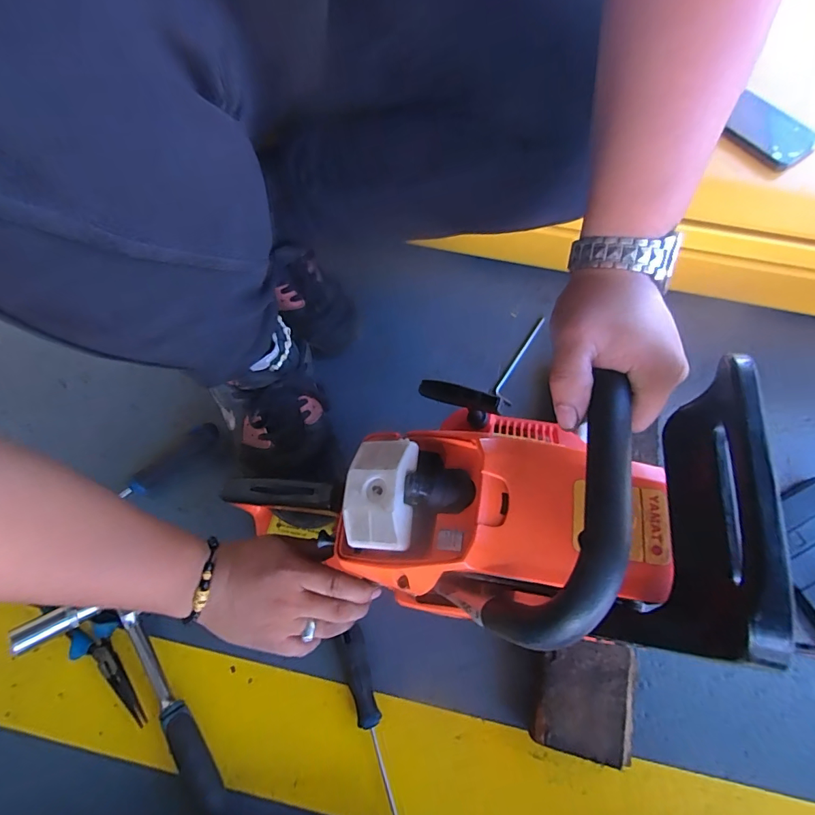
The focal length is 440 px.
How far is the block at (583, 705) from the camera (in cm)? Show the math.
Edge pixels: (586, 641), (586, 760)
Actual size ≈ 11.4 cm
Apparent size = 760 − 641 = 119 px
Distance = focal length × actual size ÷ apparent size = 440 × 11.4 ÷ 119 = 42.2 cm
